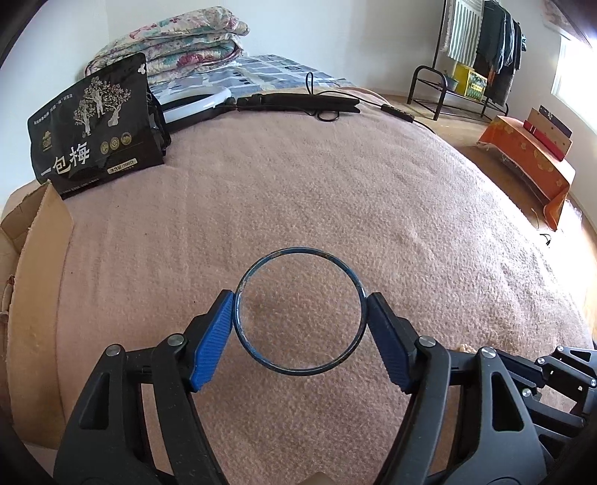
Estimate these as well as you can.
1. What depth does the camera see the pink fleece blanket at 336,187 at? Reply in plain English.
The depth is 21.7 centimetres.
2. Which is more close to camera, the point at 121,125 or the point at 363,71? Reply in plain English.
The point at 121,125 is closer.
3. The point at 291,414 is it farther from camera than the point at 246,218?
No
4. Compared with the point at 354,92, is the point at 276,220 farther from the camera?
No
5. Tell me the distance from the camera to the point at 363,142. Reply in plain English.
Maybe 28.4 centimetres.
6. Q: distance between the point at 246,218 and the point at 121,125? Reply in plain English.
Roughly 21.0 centimetres in a straight line.
